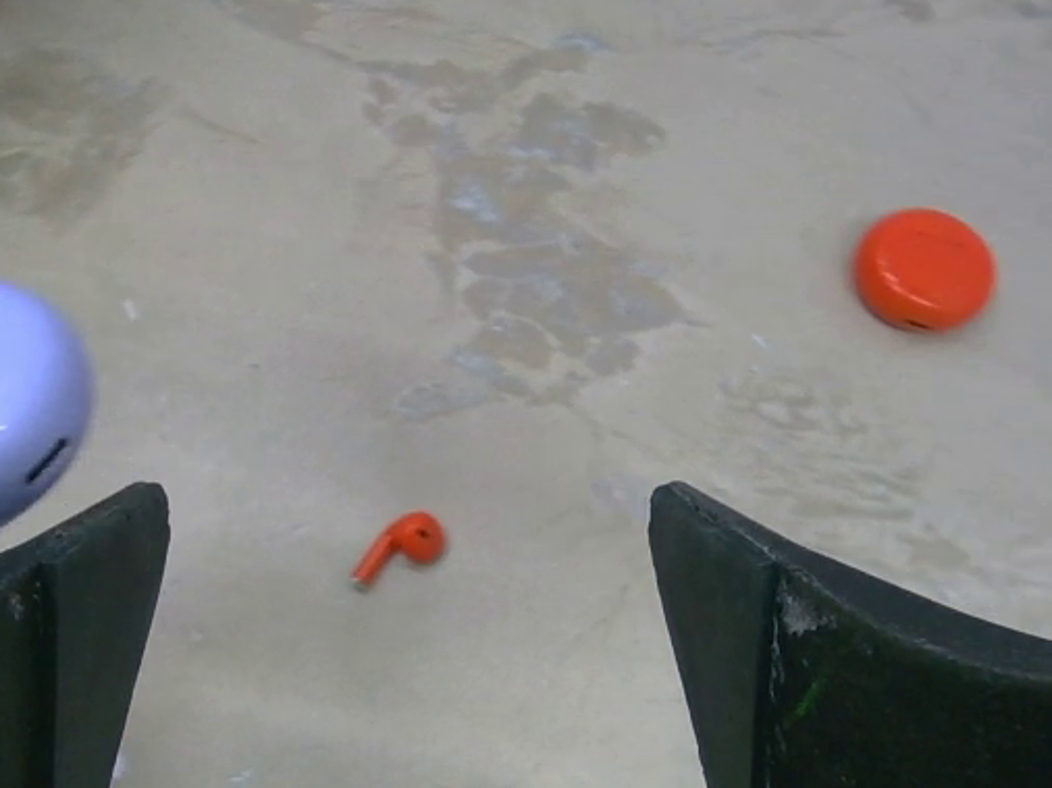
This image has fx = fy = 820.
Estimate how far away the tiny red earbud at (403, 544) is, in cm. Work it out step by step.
Actual span ~ 2.9 cm
Edge pixels: (357, 563), (442, 529)
Span in pixels = sqrt((442 - 357)**2 + (563 - 529)**2) = 92 px
Distance = focal length * actual span / span in pixels = 820 * 2.9 / 92 = 25.8 cm
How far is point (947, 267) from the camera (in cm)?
29.6
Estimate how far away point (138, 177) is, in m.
0.326
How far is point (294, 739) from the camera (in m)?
0.246
